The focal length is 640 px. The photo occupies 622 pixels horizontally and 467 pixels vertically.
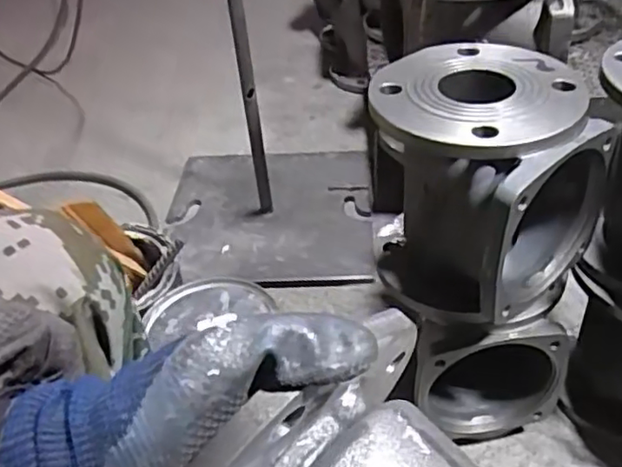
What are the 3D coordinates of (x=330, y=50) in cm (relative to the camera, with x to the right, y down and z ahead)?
(4.7, -41.9, 145.3)

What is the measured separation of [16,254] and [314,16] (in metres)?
1.418

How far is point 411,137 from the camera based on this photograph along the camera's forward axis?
1.626 ft

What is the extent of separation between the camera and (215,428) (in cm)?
24.9

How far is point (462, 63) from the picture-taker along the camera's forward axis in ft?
1.848

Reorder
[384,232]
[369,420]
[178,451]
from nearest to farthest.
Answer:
[178,451] < [369,420] < [384,232]

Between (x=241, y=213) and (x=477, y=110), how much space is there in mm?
613

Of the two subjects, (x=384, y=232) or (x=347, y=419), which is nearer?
(x=347, y=419)

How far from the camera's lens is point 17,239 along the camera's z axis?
12.90 inches

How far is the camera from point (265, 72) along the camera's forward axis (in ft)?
4.633

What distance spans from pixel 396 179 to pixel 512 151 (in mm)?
679

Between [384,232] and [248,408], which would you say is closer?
[248,408]

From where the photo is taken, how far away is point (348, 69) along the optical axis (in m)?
1.355

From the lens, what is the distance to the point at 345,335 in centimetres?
26.0

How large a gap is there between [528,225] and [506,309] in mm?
119

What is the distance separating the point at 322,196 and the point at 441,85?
21.37 inches

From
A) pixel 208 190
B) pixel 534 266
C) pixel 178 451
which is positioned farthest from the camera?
pixel 208 190

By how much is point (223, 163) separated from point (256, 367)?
96.6cm

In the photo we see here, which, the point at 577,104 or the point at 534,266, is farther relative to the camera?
the point at 534,266

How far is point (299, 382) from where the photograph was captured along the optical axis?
252 millimetres

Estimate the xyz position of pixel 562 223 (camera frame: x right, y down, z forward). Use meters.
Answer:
(0.236, -0.009, 0.586)

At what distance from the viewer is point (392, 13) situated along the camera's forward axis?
0.972 m

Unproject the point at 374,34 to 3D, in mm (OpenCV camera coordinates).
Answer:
(108, -333, 1062)
